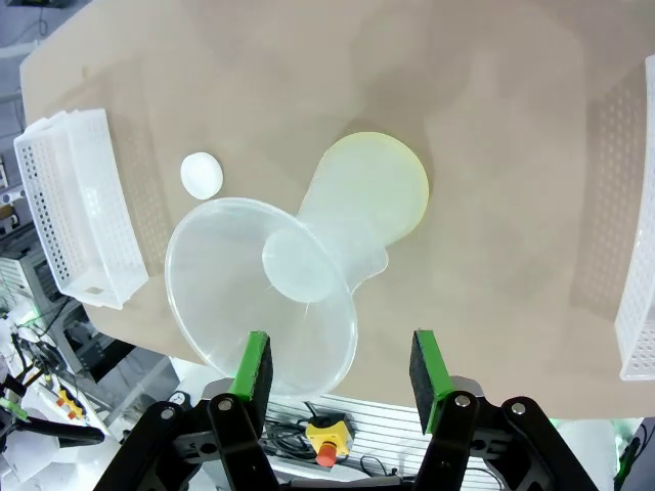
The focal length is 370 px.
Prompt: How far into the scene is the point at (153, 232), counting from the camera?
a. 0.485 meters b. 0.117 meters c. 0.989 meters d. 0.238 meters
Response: a

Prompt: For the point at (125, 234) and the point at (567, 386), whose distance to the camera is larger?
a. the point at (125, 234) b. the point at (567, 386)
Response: a

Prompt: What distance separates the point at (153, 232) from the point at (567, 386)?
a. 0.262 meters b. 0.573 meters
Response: b

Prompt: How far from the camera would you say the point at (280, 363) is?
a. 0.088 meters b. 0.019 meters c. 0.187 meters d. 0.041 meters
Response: c

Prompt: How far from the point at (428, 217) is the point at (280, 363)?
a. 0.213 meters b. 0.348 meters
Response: a

